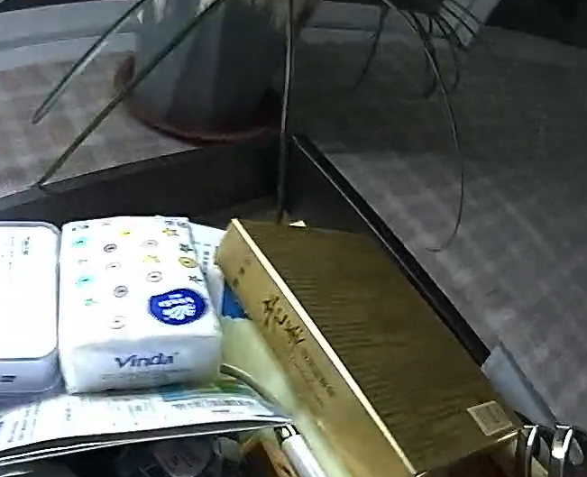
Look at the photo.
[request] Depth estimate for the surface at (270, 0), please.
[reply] 13.9 inches
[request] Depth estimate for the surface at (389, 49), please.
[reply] 28.2 inches
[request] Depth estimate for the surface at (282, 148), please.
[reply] 15.8 inches
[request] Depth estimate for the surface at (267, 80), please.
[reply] 16.9 inches
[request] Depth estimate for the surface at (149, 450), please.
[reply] 6.5 inches
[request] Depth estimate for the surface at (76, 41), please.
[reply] 18.5 inches
